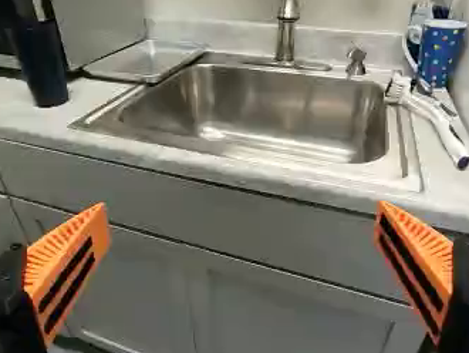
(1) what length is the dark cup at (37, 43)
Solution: Roughly 16.8 cm.
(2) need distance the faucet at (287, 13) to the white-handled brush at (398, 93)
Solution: About 36.5 cm, straight-line.
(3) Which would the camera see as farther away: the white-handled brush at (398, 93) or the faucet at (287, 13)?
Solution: The faucet, by depth.
